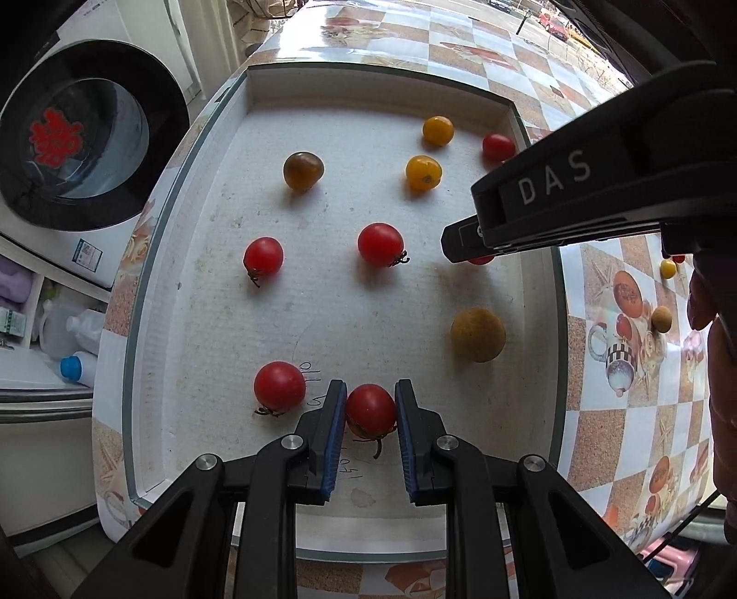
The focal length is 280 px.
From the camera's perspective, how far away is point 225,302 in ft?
0.444

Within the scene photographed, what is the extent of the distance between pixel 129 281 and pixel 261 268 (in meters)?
0.108

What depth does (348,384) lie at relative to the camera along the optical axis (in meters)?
0.133

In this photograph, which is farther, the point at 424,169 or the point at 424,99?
the point at 424,99

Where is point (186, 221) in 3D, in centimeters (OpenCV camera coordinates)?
(-10.7, -5.4, 13.2)

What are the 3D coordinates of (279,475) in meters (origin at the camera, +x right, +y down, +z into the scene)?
(-0.024, 0.041, 0.062)

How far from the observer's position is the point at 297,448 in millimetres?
74

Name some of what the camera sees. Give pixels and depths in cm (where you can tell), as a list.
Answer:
- washing machine (78, 138)
- shallow white tray (240, 152): 15.7 cm
- tan round fruit (478, 334): 12.1 cm
- red tomato (371, 410): 10.8 cm

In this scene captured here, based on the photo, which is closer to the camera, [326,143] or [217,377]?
[217,377]

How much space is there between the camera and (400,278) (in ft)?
0.480

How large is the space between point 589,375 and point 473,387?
0.328ft

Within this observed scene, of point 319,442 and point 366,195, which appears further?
point 366,195

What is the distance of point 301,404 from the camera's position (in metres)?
0.129

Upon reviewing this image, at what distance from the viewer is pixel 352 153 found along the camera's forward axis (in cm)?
16.2

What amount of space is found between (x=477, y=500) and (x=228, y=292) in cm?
14.2

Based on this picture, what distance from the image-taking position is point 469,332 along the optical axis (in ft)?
0.402

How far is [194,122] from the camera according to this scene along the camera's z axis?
167mm
